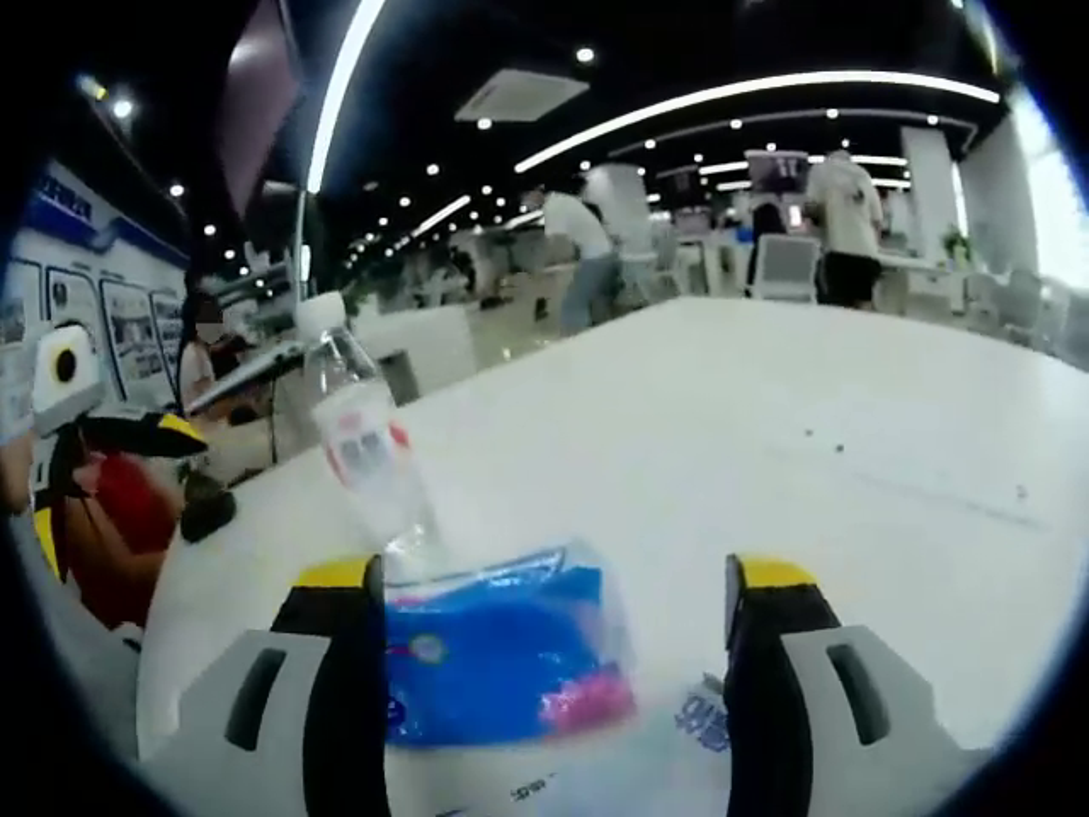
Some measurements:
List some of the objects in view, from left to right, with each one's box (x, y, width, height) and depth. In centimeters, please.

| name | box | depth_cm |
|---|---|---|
| clear plastic bottle | [296, 293, 148, 291] | 18.8 |
| blue plastic packet | [386, 546, 249, 201] | 12.3 |
| white office chair | [747, 235, 73, 68] | 166.3 |

